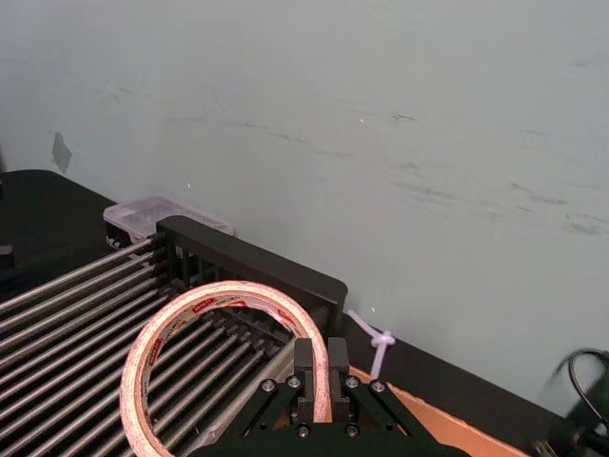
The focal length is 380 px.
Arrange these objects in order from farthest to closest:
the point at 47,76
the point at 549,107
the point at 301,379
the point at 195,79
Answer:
the point at 47,76 → the point at 195,79 → the point at 549,107 → the point at 301,379

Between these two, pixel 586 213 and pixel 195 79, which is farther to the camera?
pixel 195 79

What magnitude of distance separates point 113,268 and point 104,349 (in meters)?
0.079

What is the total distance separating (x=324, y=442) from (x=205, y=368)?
0.755 feet

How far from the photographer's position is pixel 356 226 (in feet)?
1.266

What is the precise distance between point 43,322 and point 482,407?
0.378 metres

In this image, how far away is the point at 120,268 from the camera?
1.162ft

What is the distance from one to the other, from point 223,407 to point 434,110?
29.4cm

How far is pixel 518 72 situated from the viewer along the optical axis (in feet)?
0.877

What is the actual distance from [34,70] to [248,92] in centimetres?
48.1

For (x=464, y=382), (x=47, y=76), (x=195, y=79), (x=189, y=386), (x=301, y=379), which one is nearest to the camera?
(x=301, y=379)

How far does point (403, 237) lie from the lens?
0.361m

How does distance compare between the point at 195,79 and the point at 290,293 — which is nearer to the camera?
the point at 290,293

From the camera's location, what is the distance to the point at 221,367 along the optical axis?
1.048 ft

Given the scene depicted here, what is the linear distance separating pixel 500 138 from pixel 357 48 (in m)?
0.143

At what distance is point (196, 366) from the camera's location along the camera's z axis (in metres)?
0.320

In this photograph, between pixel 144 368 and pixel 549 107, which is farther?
pixel 549 107

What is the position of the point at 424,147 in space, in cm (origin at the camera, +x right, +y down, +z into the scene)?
(10.1, -7.5, 32.1)

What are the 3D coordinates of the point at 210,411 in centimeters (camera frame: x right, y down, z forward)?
(-7.4, 13.7, 28.8)

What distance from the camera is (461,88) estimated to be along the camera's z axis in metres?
0.290

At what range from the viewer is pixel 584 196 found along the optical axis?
270 millimetres

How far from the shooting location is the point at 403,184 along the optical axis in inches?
13.49

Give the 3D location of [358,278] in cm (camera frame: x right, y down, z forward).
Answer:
(5.6, 4.8, 40.7)
